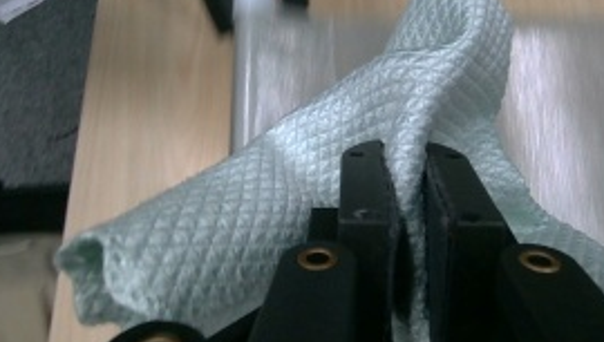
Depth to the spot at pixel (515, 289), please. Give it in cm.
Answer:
Maybe 6.2 centimetres.
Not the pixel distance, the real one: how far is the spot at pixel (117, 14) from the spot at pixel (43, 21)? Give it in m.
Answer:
Best guess: 0.898 metres.
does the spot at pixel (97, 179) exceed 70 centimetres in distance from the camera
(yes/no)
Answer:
no
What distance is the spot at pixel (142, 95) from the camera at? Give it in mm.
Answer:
It's roughly 344 millimetres from the lens.
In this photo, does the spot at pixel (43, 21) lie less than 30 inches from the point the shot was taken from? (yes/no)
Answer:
no
